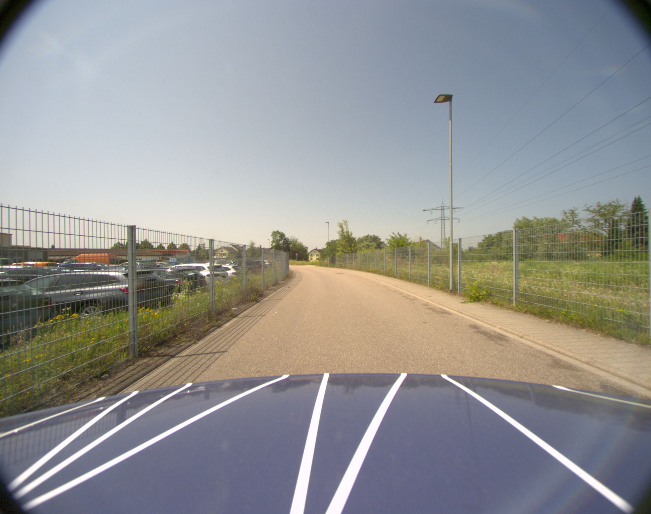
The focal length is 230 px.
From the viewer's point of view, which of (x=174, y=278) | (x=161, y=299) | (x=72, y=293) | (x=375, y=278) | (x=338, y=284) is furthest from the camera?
(x=375, y=278)

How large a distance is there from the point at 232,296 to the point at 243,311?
2.38ft

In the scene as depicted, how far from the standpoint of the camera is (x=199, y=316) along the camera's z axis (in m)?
5.54

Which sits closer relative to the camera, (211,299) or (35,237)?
(35,237)

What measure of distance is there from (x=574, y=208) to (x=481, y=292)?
78.9 metres

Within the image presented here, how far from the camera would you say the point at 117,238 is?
3376 mm

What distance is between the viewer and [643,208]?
138 ft

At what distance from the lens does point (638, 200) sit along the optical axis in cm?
4270

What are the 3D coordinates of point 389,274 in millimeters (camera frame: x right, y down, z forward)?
(4682, 1131, 17068)

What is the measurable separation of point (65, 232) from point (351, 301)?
289 inches

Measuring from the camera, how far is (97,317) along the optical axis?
5485mm

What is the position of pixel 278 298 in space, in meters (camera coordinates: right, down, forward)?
(-2.05, 1.67, 9.78)

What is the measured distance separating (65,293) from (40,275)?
404 mm

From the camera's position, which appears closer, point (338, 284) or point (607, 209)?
point (338, 284)

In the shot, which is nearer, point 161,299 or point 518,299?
point 161,299

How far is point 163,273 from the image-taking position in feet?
14.1

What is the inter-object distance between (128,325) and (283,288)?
9.09 metres

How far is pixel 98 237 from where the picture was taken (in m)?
3.08

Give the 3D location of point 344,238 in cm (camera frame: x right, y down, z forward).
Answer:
(261, -315, 3433)

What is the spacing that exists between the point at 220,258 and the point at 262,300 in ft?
10.9

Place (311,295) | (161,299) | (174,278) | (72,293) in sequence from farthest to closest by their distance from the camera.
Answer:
(311,295) → (174,278) → (161,299) → (72,293)

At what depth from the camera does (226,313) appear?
669cm

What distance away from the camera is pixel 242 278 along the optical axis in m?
8.74
